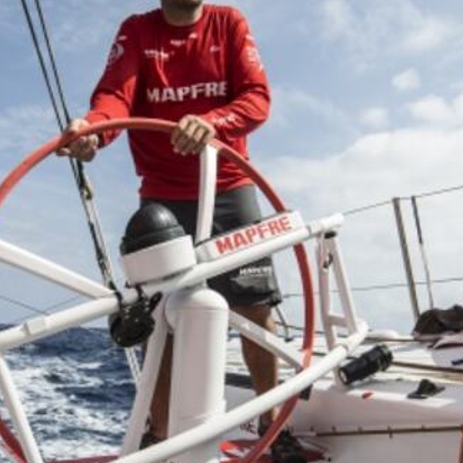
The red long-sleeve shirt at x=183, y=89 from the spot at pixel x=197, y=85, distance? 0.05 m
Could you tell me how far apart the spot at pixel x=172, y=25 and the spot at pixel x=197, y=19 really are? 0.10 m
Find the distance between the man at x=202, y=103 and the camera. 2.57 m
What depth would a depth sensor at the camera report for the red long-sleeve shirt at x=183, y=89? 2.57 m
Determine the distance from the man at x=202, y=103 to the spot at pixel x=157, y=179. 0.32 m
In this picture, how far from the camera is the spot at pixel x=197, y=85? 2.56 m
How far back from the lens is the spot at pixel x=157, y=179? 2.67 m
